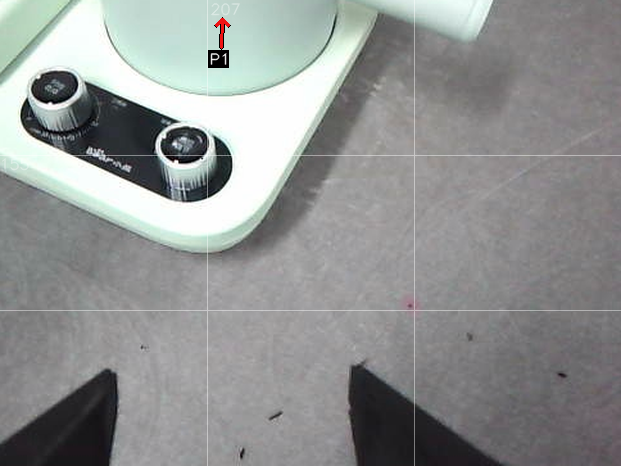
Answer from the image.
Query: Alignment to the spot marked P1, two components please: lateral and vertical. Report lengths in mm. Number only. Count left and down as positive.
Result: [+5, -74]
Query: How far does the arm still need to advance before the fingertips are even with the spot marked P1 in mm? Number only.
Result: 225
